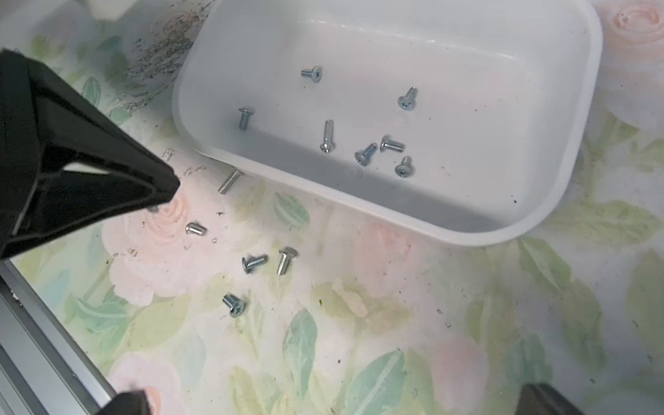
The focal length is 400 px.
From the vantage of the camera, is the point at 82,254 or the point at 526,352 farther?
the point at 82,254

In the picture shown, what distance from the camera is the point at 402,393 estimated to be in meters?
0.25

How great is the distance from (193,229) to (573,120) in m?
0.25

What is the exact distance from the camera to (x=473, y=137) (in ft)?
0.91

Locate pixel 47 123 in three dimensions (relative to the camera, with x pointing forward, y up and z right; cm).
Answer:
(12.4, 2.5, -9.1)

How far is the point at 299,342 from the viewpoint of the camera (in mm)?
271

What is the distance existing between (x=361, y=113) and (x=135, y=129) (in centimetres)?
20.5

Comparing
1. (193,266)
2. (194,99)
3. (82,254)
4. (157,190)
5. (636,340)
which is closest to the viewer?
(157,190)

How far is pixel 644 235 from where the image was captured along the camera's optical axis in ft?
0.79

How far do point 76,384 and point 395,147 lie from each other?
283 mm

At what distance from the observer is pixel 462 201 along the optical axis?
268 mm

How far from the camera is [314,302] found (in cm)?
27.5

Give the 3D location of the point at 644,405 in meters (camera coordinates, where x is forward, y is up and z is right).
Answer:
(0.222, -0.095, 0.162)

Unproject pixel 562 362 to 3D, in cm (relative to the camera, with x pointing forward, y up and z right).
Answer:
(23.5, -7.9, 12.8)

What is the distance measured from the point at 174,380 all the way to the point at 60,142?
0.20 meters

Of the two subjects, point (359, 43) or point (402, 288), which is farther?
point (359, 43)

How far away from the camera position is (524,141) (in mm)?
270

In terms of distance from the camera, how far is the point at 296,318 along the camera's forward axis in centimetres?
27.5

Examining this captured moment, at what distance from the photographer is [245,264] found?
0.29 metres

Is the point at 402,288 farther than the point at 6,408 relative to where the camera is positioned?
No

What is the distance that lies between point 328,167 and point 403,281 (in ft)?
0.30

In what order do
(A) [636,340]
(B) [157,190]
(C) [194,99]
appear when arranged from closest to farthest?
(B) [157,190], (A) [636,340], (C) [194,99]

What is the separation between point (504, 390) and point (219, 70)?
0.28 m
